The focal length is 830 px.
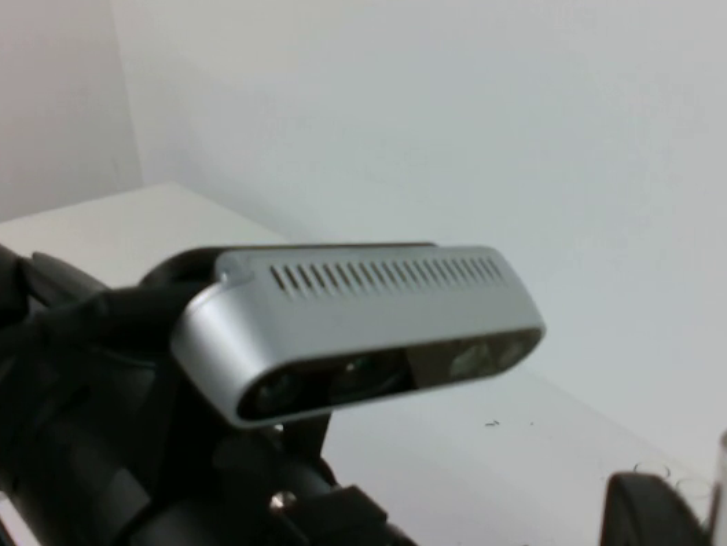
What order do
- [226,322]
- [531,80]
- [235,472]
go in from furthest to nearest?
[531,80]
[235,472]
[226,322]

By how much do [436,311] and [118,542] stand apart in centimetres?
9.3

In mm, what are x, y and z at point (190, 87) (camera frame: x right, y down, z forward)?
(-209, -224, 1020)

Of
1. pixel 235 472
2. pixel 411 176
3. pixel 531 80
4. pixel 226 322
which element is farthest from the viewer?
pixel 411 176

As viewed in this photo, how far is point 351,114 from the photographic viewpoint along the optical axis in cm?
77.2

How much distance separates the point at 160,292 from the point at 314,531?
6.5 cm

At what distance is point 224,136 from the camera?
98.7 cm

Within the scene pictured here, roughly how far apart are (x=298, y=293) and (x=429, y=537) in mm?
394

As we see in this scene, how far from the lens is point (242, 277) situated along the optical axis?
0.17 m

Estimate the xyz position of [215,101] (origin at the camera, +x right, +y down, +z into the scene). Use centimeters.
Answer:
(-17.2, -20.0, 97.8)

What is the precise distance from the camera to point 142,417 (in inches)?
7.63

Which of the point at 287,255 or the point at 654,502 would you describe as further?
the point at 287,255

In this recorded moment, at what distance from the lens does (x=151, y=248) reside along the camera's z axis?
0.93 m

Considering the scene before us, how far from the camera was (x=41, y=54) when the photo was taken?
1.04 meters

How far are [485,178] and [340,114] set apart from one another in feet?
0.62

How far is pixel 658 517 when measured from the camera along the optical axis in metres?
0.10

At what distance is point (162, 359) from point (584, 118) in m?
0.44

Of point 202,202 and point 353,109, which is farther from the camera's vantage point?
point 202,202

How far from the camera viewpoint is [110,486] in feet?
0.66

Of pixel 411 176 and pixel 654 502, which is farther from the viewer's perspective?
pixel 411 176

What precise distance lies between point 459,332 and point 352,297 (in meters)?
0.03

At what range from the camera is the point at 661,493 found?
0.10m

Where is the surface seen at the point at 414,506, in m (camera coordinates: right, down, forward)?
(0.034, 0.159, 0.558)
